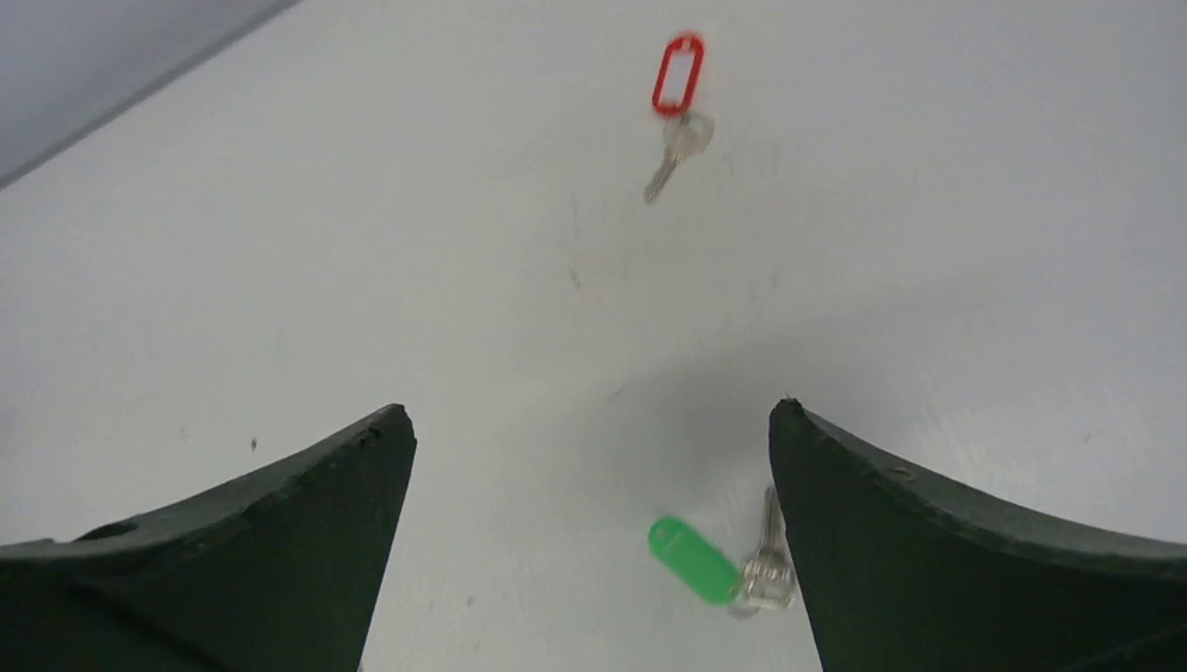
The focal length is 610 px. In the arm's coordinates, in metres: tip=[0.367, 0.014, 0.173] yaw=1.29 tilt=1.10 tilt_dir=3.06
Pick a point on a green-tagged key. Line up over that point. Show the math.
Green-tagged key: pixel (690, 556)
Where the gripper would land: (711, 431)
Gap right in the picture ≈ -0.012 m
Gap up in the picture ≈ -0.059 m
Picture right, in the arm's axes = (cos(yaw), sin(yaw)) = (cos(1.29), sin(1.29)) = (0.277, 0.961)
Picture up, in the arm's axes = (-sin(yaw), cos(yaw)) = (-0.961, 0.277)
Move = gap right * picture right + gap up * picture up = -0.012 * (0.277, 0.961) + (-0.059) * (-0.961, 0.277) = (0.053, -0.028) m
Goal = tip + move = (0.367, 0.014) + (0.053, -0.028) = (0.420, -0.014) m
Length of the move = sqrt(0.053^2 + (-0.028)^2) = 0.060 m
Already lined up (within 0.02 m)? 0.060 >= 0.02, so no
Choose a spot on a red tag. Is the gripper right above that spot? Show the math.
Red tag: pixel (673, 91)
Where the gripper would land: (711, 431)
Gap right in the picture ≈ -0.011 m
Gap up in the picture ≈ 0.180 m
Picture right, in the arm's axes = (cos(yaw), sin(yaw)) = (cos(1.29), sin(1.29)) = (0.277, 0.961)
Picture up, in the arm's axes = (-sin(yaw), cos(yaw)) = (-0.961, 0.277)
Move = gap right * picture right + gap up * picture up = -0.011 * (0.277, 0.961) + 0.180 * (-0.961, 0.277) = (-0.176, 0.039) m
Goal = tip + move = (0.367, 0.014) + (-0.176, 0.039) = (0.191, 0.053) m
Length of the move = sqrt((-0.176)^2 + 0.039^2) = 0.180 m
Lined up (within 0.02 m)? 0.180 >= 0.02, so no
